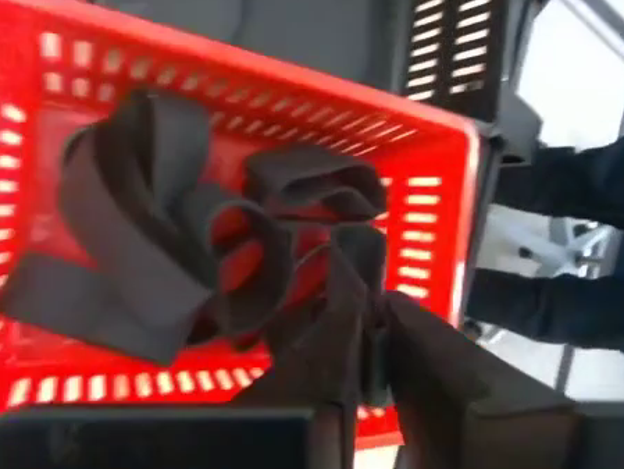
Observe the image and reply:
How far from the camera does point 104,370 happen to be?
0.156 metres

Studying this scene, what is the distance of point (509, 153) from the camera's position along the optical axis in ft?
0.785

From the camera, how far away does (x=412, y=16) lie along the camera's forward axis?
20.4cm

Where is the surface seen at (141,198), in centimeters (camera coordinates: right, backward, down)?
(-4.7, -12.6, -1.0)

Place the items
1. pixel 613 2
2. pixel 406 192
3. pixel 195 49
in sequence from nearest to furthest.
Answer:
pixel 195 49
pixel 406 192
pixel 613 2

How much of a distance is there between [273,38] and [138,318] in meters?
0.119

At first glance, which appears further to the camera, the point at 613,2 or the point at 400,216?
the point at 613,2

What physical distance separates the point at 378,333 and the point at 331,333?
1.8 centimetres

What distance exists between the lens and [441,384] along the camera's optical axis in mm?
65

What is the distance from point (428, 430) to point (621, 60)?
2047mm

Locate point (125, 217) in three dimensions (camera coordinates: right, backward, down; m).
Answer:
(-0.051, -0.125, -0.005)

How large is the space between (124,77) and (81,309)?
2.69 inches

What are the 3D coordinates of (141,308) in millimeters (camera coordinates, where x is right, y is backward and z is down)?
(-50, -135, 22)

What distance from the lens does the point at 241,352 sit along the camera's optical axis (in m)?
0.166

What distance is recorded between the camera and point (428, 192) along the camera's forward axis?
171 mm

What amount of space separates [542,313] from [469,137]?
2.959ft

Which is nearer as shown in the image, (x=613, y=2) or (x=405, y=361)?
(x=405, y=361)

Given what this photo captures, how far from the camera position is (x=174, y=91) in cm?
13.5

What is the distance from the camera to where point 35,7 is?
0.099m

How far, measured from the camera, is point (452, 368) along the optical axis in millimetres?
66

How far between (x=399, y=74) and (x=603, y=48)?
71.16 inches

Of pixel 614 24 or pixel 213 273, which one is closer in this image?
pixel 213 273

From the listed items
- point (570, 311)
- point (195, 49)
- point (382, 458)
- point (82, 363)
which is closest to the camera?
point (195, 49)
